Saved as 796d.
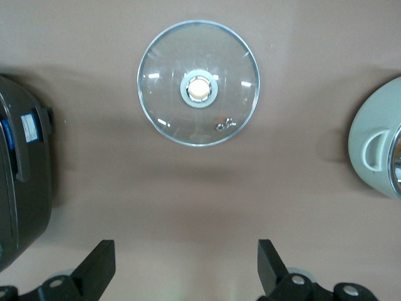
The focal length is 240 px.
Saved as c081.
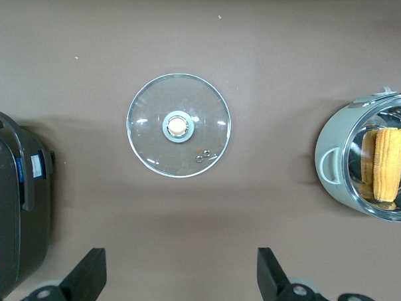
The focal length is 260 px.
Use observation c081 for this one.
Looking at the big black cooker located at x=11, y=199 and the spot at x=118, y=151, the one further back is the spot at x=118, y=151.
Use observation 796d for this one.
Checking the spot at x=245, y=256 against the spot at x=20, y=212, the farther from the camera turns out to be the spot at x=245, y=256.
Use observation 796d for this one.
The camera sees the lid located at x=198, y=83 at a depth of 17.4 in.
